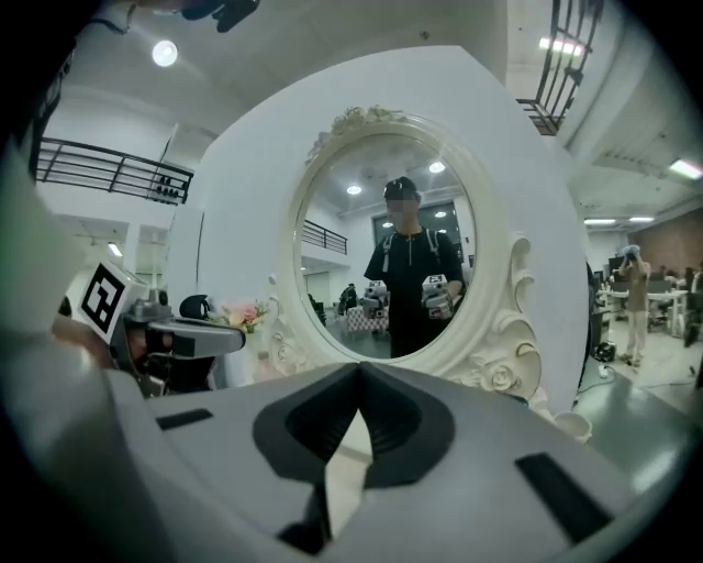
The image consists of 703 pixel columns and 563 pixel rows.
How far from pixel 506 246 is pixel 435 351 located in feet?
0.707

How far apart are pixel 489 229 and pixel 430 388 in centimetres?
29.2

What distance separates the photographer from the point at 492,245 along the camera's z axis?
227mm

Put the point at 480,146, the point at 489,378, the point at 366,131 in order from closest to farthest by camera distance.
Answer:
the point at 489,378 → the point at 480,146 → the point at 366,131

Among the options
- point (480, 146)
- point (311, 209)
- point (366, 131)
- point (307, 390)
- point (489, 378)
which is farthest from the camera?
point (311, 209)

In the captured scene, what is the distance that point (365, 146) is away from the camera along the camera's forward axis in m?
0.394

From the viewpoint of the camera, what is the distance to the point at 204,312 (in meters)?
0.810

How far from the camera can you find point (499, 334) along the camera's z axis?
215 millimetres

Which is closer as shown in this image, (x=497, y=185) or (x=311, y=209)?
(x=497, y=185)

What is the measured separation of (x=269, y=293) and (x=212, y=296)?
27.03 inches

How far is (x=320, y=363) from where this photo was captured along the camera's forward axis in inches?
14.47

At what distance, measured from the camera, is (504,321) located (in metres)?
0.209

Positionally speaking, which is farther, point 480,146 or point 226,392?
point 480,146

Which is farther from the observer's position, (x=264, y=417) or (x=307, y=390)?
(x=307, y=390)

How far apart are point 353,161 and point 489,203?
1.233 feet

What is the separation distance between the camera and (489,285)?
0.227 metres

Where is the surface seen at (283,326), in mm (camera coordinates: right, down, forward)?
(-207, 133, 444)

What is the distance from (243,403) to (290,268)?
45.2cm

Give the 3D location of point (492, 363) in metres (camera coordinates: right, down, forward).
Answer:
(0.226, 0.138, 0.211)

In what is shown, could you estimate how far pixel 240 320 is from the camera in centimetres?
39.9

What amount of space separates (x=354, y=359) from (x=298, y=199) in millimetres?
464

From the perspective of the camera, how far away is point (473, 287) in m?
0.253

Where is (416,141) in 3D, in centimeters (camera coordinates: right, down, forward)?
(14.3, -32.8, 31.1)
